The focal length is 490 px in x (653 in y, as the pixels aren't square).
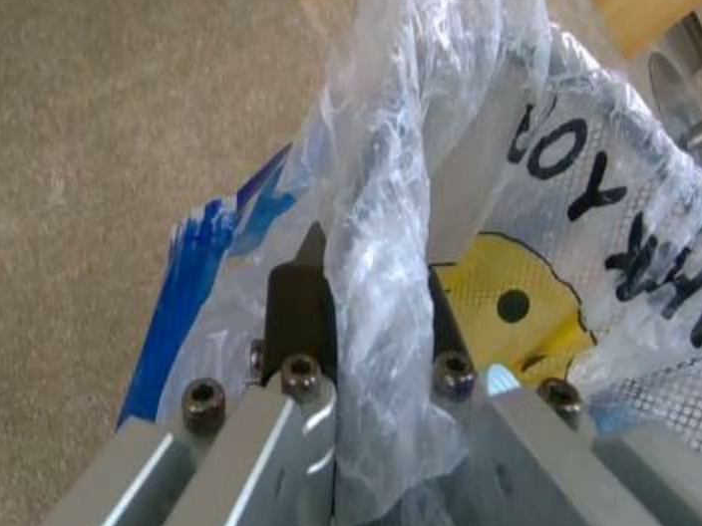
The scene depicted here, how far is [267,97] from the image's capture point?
0.61 metres

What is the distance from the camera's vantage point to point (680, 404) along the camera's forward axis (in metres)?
0.23

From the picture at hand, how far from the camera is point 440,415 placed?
0.10 metres

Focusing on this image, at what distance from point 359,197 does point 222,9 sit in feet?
1.90

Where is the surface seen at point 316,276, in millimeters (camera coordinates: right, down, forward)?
(-8, 2, 113)

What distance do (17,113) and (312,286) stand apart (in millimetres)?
438

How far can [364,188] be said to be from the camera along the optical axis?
103 millimetres

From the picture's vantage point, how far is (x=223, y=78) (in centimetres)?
57.6

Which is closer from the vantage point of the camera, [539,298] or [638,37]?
[539,298]

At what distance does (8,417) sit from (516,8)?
0.40m

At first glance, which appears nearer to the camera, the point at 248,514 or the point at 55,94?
the point at 248,514

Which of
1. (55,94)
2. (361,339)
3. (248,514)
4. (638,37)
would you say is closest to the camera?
(248,514)

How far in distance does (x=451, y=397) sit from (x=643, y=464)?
31 millimetres

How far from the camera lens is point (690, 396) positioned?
232 mm

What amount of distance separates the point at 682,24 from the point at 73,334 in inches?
105.53

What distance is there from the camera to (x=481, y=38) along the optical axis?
0.15m

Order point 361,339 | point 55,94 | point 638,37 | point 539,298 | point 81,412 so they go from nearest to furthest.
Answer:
point 361,339 → point 539,298 → point 81,412 → point 55,94 → point 638,37

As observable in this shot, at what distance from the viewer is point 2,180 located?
0.39m

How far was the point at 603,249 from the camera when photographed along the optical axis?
0.756 ft

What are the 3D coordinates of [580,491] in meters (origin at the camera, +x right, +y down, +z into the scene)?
(0.031, 0.024, 0.071)

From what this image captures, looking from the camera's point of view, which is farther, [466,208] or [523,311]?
[523,311]

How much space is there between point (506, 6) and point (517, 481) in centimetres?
12.0

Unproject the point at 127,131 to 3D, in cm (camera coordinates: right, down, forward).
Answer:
(-22.9, -10.1, 47.8)
